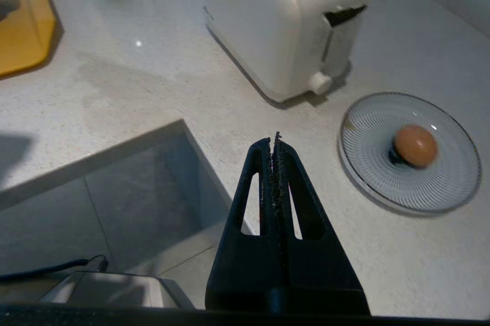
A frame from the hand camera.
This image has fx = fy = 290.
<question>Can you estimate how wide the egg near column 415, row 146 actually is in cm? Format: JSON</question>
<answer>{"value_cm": 5.6}</answer>
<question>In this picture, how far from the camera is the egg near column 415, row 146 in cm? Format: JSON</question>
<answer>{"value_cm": 36.0}</answer>
